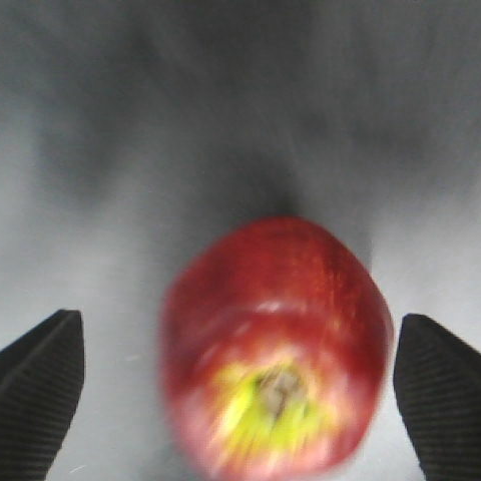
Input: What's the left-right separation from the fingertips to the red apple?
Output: right: 0.008 m
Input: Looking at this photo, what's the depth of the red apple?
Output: 0.125 m
